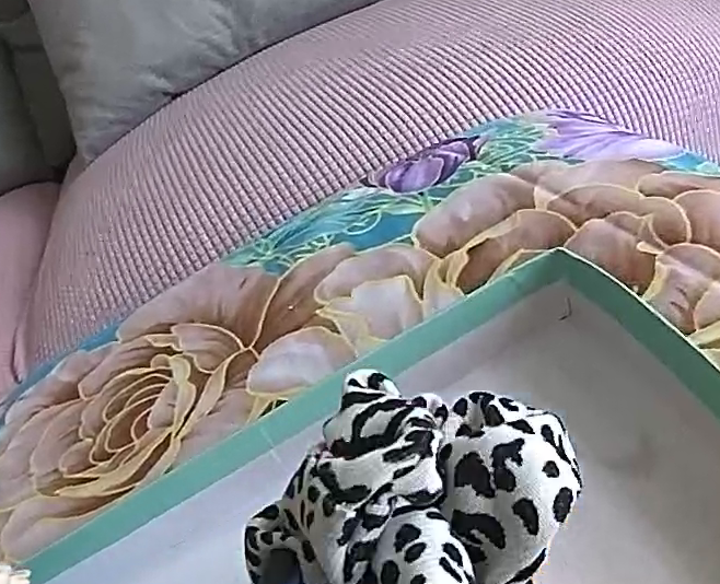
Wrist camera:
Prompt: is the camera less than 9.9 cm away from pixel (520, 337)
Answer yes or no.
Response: no

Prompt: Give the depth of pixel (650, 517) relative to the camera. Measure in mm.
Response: roughly 171 mm

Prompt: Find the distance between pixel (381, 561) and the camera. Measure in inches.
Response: roughly 3.7 in

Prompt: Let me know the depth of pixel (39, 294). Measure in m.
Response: roughly 0.529 m

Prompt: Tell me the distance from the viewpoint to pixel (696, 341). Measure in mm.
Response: roughly 207 mm

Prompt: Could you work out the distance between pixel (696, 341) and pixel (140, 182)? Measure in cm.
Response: roughly 48.2 cm

